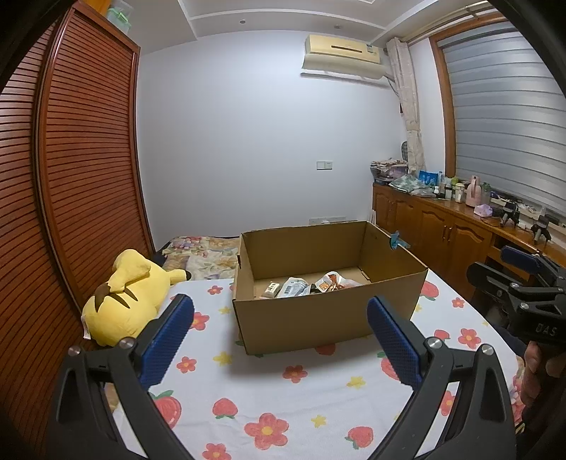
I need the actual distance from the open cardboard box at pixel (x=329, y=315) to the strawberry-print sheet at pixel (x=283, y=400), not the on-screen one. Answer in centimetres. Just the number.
14
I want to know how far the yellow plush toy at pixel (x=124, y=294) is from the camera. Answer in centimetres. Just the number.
53
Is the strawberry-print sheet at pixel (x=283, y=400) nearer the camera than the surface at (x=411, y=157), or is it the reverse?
strawberry-print sheet at pixel (x=283, y=400)
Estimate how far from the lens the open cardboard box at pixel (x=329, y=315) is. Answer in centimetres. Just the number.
29
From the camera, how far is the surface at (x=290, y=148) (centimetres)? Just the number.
203
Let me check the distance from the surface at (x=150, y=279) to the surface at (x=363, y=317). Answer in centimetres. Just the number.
67
